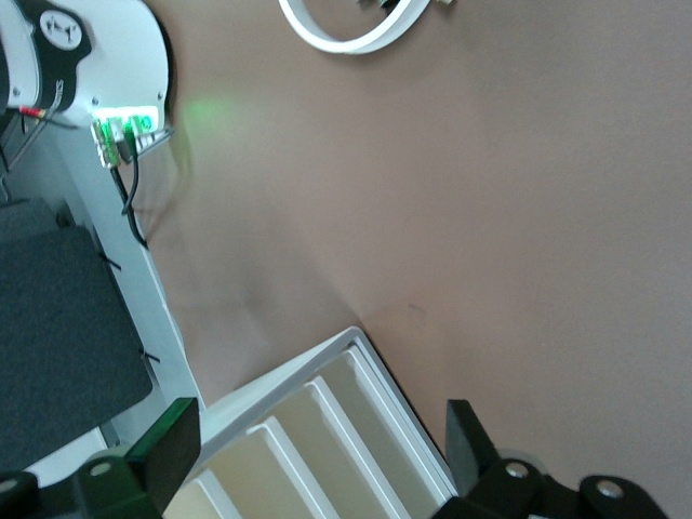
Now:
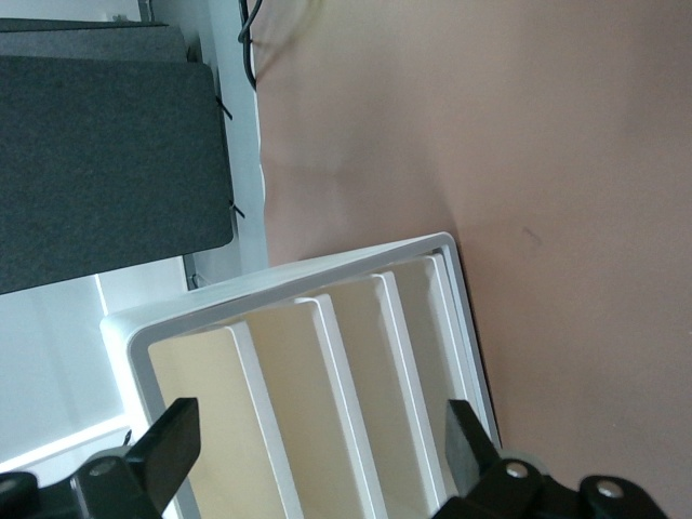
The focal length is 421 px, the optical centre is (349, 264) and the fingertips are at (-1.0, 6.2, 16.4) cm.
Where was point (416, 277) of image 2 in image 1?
[342, 371]
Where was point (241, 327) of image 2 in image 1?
[207, 475]
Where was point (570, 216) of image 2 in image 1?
[437, 287]
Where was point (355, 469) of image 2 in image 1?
out of view
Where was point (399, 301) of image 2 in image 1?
[334, 397]
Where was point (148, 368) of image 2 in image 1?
out of view
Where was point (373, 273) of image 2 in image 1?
[305, 382]
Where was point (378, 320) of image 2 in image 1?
[323, 421]
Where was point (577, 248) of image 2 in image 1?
[452, 308]
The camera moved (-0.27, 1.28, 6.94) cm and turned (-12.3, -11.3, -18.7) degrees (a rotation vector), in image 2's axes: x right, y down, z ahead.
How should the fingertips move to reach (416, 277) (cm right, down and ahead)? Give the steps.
Same point in image 1: (342, 371)
Lens distortion: small, but the shift is too small to rely on once the turn is undone
Depth by eye: about 39.0 cm
Right of the camera = (x - centre x) * depth / focal length = (416 - 349) * 39.0 / 421 = 6.2 cm
Down from the camera = (y - centre y) * depth / focal length = (277 - 264) * 39.0 / 421 = 1.2 cm
From the fingertips = (right, down, depth) - fingertips = (6.2, 1.2, 39.0) - (-1.0, 6.2, 16.4) = (7.2, -5.0, 22.6) cm
Would the fingertips close on that exact spot? no
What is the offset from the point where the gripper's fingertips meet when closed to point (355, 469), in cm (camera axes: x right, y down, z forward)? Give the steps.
Same point in image 1: out of view, so can't triangulate
Depth by eye: about 33.9 cm
Right of the camera: about 0.5 cm
Down from the camera: about 16.7 cm
From the fingertips = (right, down, depth) - fingertips = (0.5, 16.7, 33.9) - (-1.0, 6.2, 16.4) = (1.5, 10.5, 17.5) cm
Would the fingertips close on that exact spot? no
